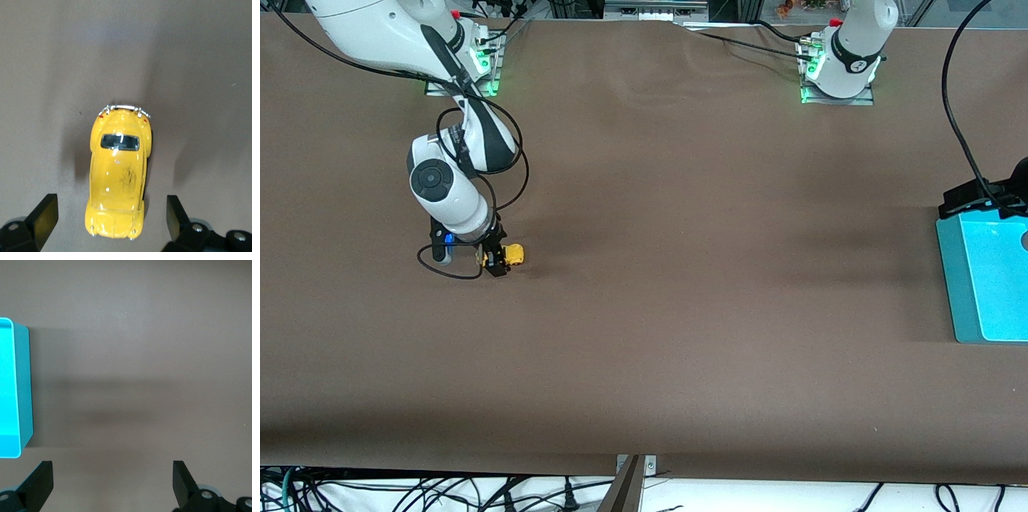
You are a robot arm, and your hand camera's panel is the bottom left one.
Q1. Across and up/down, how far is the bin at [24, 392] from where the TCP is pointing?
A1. 241 mm to the left and 24 mm up, roughly.

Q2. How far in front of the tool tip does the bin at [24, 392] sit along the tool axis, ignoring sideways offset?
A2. Approximately 336 mm.

